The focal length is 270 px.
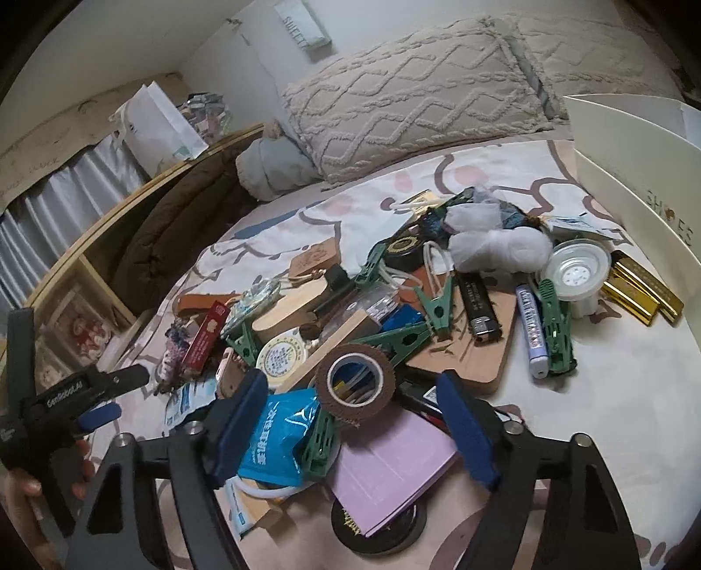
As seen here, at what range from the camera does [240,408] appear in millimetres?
83

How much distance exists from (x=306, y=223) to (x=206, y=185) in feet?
1.697

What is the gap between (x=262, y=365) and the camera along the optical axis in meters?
0.218

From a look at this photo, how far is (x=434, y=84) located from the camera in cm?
48.3

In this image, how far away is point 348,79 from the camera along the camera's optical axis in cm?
53.7

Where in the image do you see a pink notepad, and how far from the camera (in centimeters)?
(394, 473), 11.3 centimeters

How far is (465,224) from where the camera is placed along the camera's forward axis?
0.169 metres

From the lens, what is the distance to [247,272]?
448mm

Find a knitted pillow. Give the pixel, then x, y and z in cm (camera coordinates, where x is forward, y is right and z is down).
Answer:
[416, 95], at (51.1, 15.7, -50.8)

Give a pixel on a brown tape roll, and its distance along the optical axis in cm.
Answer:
(357, 380), 14.5 cm

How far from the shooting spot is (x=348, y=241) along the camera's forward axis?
0.365m

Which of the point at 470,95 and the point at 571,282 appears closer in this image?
the point at 571,282

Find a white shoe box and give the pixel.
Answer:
(635, 184)

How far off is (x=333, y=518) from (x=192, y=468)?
0.095 metres

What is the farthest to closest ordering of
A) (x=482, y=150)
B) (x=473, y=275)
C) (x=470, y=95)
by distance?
(x=470, y=95) > (x=482, y=150) > (x=473, y=275)

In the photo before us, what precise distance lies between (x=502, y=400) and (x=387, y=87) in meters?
0.714

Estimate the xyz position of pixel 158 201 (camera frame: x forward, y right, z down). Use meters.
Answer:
(0.636, -0.604, -0.310)

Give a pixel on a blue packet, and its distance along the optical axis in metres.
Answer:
(279,438), 0.140 metres

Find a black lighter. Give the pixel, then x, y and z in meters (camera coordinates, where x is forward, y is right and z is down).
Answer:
[480,308], at (0.159, 0.081, 0.004)

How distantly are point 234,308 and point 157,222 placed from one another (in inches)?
20.19

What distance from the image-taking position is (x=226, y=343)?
0.273 m

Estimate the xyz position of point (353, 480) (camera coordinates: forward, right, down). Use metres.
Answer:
(0.119, 0.000, 0.093)

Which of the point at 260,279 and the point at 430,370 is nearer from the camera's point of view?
the point at 430,370
